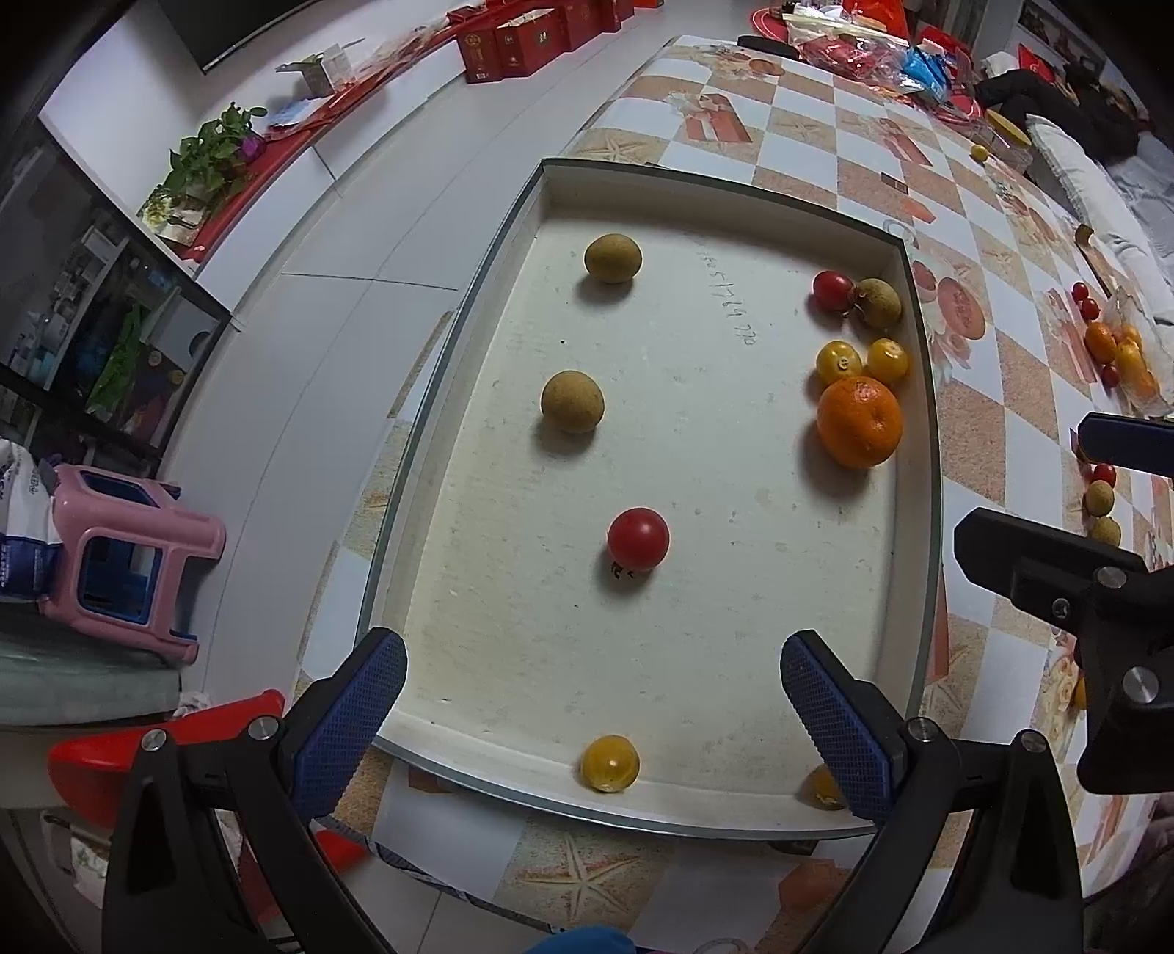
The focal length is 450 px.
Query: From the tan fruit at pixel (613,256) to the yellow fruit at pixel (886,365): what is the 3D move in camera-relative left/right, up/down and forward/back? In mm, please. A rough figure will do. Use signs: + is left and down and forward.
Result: -130, +50, -14
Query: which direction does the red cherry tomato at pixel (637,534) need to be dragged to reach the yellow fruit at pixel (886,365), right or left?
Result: right
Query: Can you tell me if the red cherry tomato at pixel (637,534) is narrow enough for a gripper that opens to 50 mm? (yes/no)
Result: Yes.
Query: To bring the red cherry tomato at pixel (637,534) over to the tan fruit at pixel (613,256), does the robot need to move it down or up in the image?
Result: up
